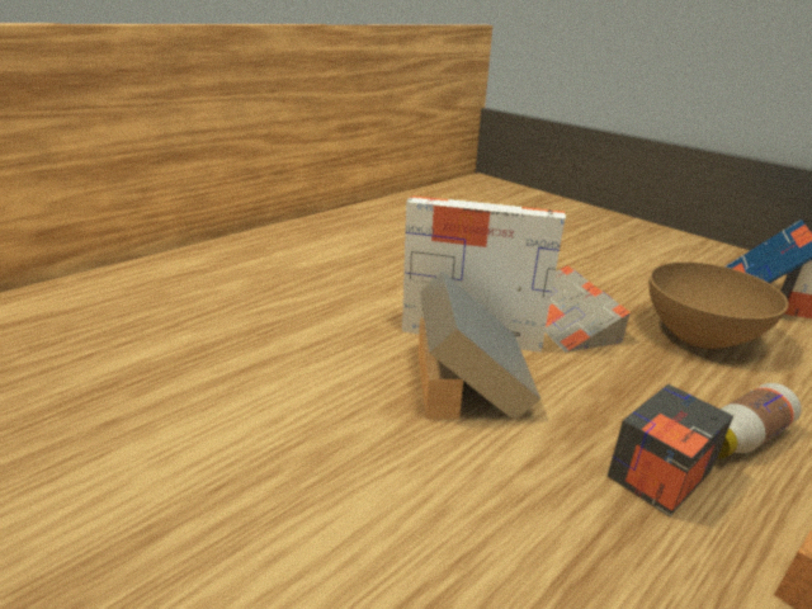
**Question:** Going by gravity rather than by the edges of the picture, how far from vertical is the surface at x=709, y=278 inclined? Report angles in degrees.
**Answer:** about 19°

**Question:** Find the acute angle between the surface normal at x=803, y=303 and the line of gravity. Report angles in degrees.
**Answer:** about 90°

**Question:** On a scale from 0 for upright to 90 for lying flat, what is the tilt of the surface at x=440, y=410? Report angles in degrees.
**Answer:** about 0°

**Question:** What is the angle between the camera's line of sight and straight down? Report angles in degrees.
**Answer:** about 61°

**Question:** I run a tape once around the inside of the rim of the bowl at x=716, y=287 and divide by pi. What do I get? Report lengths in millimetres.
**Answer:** about 148 mm

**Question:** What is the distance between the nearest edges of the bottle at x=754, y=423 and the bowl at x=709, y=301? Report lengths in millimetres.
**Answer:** about 78 mm

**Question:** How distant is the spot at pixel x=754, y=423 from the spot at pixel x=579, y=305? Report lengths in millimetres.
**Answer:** about 257 mm

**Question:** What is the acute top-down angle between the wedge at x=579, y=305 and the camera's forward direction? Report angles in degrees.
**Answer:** about 19°

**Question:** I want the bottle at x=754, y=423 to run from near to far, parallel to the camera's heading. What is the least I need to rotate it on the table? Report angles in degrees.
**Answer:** about 57°

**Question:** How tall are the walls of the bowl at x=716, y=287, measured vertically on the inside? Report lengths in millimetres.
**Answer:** about 66 mm

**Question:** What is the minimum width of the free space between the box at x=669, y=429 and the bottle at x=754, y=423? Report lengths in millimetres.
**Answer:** about 9 mm

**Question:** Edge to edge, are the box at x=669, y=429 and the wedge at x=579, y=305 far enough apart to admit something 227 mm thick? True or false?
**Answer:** false

